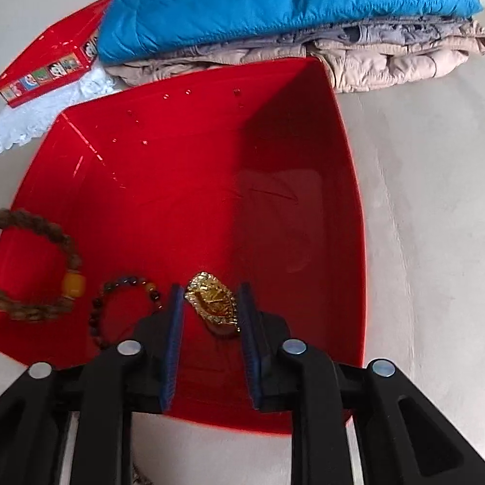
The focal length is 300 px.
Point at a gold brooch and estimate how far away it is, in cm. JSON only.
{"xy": [211, 299], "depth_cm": 13.0}
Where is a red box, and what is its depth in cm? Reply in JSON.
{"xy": [64, 52], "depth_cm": 36.2}
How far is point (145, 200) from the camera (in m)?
0.257
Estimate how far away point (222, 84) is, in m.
0.226
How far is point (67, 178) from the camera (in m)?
0.275
